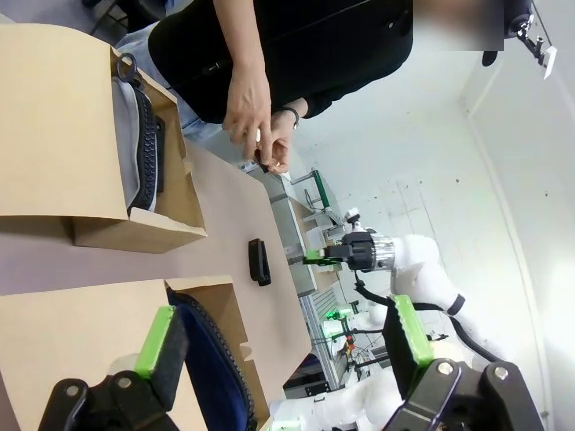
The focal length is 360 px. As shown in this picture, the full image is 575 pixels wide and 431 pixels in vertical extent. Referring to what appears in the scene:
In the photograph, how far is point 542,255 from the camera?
2531 millimetres

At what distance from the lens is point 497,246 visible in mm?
2976

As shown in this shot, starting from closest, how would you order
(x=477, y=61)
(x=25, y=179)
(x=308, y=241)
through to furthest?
(x=25, y=179) → (x=308, y=241) → (x=477, y=61)

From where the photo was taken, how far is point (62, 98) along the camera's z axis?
30.6cm

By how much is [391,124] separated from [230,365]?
3389 mm

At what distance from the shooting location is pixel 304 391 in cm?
218.9

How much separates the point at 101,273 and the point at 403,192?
319.5 centimetres

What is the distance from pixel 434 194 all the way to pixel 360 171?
29.27 inches

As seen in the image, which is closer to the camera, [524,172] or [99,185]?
[99,185]

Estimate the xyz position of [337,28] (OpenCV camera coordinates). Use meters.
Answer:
(0.101, -0.373, 0.655)

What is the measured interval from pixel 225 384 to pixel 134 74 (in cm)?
40.7

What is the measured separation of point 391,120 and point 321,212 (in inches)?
65.66

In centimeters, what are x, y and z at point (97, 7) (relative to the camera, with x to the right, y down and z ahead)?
(-107.6, -118.3, 162.2)

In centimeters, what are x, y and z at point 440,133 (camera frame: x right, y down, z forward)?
(150.4, -79.9, 328.5)

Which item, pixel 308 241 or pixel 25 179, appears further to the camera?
pixel 308 241

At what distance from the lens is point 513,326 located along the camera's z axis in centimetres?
280.3

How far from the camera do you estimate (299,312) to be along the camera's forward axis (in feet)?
3.72

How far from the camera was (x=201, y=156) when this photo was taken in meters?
0.80

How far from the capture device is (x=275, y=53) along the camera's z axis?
0.69 metres

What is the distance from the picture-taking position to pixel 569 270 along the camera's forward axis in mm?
2178

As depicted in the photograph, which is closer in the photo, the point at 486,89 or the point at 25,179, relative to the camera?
the point at 25,179

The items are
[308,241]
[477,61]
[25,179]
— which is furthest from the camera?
[477,61]

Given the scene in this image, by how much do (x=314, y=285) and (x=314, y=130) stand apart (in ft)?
5.79
